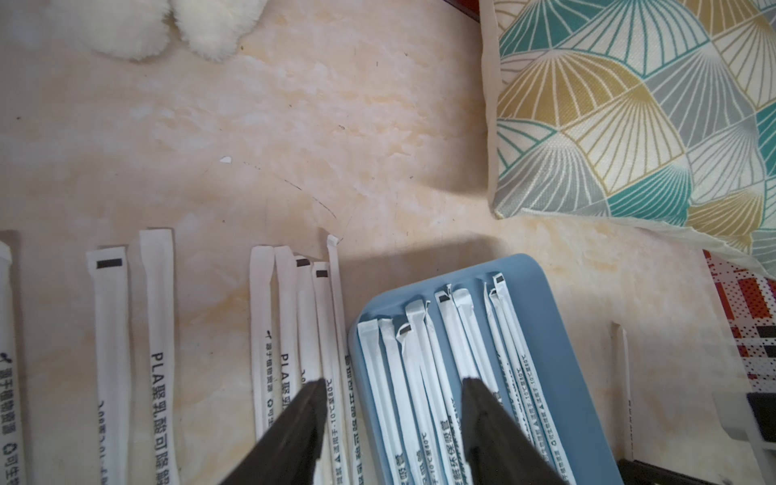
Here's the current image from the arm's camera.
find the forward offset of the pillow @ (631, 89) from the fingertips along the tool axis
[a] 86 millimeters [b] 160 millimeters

b

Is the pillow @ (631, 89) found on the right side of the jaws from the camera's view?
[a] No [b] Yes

b

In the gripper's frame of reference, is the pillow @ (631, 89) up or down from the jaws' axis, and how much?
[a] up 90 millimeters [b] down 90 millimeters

a

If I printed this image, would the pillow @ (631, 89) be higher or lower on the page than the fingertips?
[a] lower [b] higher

b

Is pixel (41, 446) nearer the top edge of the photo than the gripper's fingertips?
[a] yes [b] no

b

